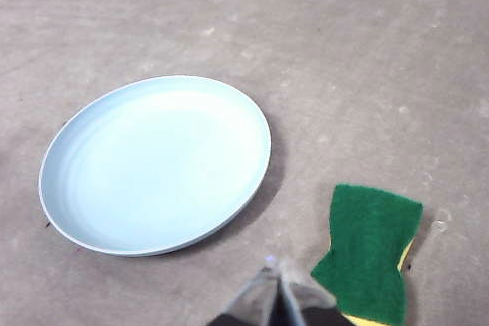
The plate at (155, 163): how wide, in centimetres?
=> 19.8
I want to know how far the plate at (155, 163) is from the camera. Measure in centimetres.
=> 41.4
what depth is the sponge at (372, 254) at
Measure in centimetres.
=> 30.7
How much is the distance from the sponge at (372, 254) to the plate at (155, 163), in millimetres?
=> 217
